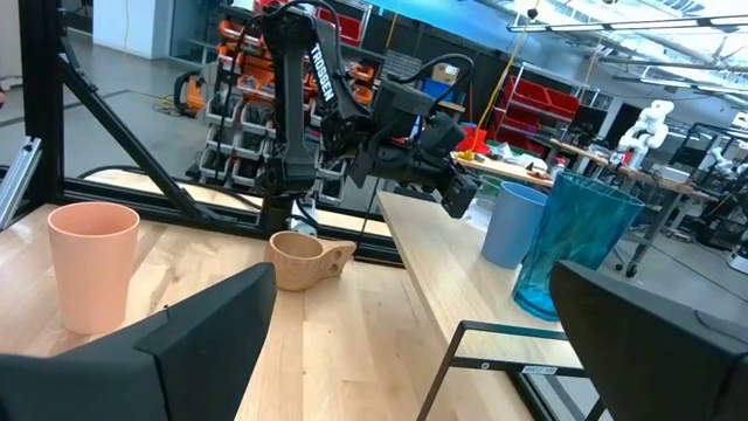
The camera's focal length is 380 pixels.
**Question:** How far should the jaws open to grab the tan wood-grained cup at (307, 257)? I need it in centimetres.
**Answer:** 9 centimeters.

